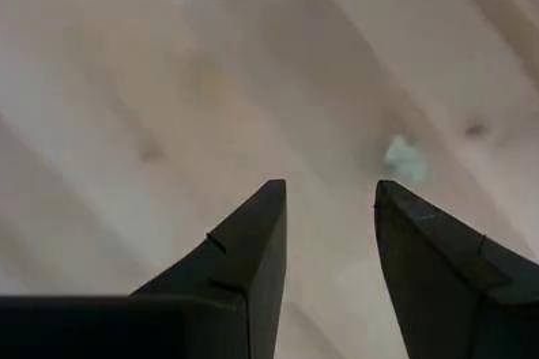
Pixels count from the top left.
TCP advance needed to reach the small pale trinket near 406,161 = 4.6 centimetres.
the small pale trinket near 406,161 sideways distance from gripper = Right 2.6 centimetres.
